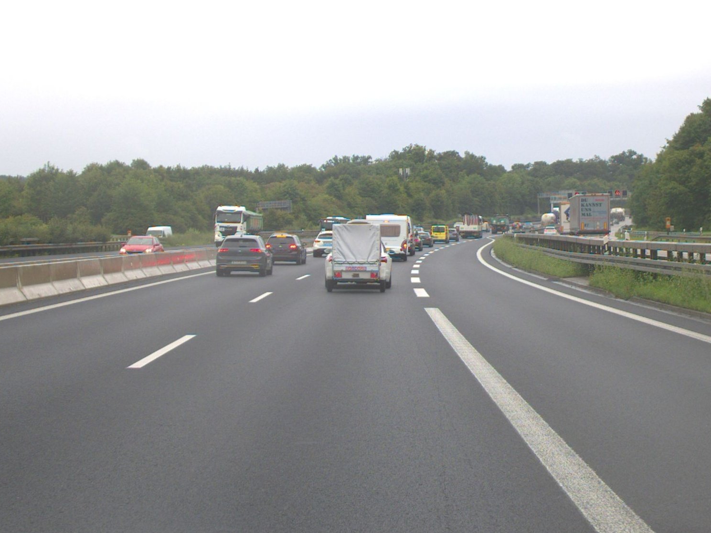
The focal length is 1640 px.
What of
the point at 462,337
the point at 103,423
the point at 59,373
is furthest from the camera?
the point at 462,337

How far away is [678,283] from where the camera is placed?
36.7m

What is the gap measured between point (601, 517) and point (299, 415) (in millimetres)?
5231

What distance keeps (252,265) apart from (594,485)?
46850mm

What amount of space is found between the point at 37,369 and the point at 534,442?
8.14 meters

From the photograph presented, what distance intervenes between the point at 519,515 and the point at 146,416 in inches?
220

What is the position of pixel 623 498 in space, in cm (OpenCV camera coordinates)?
(156, 135, 952)

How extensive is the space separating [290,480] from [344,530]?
175 cm

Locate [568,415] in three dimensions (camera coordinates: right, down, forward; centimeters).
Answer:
(180, 125, 1380)

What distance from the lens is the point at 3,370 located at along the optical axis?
1818 cm

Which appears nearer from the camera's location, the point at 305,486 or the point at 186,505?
the point at 186,505

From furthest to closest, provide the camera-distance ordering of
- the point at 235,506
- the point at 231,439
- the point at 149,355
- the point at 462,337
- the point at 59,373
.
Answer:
the point at 462,337
the point at 149,355
the point at 59,373
the point at 231,439
the point at 235,506

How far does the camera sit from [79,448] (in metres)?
11.8

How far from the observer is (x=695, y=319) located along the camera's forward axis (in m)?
29.2

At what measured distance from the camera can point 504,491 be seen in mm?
9797

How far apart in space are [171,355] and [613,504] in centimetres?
1163

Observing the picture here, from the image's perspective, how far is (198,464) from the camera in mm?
10890

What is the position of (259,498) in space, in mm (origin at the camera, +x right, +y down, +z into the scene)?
(-552, 1328, 9446)

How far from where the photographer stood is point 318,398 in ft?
50.5

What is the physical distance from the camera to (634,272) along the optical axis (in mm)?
43553

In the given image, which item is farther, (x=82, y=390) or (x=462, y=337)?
(x=462, y=337)

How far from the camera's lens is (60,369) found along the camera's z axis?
60.7 feet

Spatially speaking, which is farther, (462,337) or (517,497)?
(462,337)
